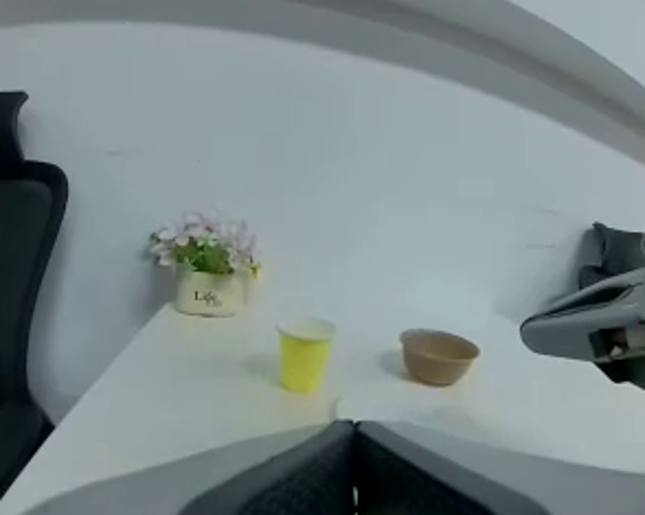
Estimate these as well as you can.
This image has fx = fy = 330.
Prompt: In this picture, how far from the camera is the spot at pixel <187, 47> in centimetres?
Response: The depth is 60.3 centimetres.

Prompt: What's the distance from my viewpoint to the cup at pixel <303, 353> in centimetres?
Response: Roughly 35.7 centimetres.

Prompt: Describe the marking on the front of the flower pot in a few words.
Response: Dark lettering that reads "Life"

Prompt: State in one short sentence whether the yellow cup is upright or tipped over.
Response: The yellow cup is upright.

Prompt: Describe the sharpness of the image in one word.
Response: Blurry

